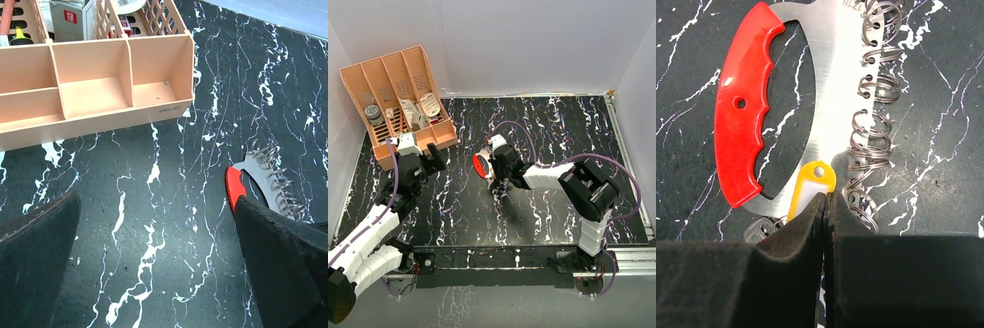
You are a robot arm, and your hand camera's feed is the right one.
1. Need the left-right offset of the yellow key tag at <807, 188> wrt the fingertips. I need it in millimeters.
Left 10 millimeters.
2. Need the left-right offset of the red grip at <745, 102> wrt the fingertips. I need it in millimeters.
Left 46 millimeters.
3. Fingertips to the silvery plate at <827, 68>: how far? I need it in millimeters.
Approximately 73 millimeters.
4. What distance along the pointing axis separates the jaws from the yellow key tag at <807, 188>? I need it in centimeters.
Approximately 0.5 centimeters.
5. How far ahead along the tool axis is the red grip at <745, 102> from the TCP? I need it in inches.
Approximately 1.7 inches.
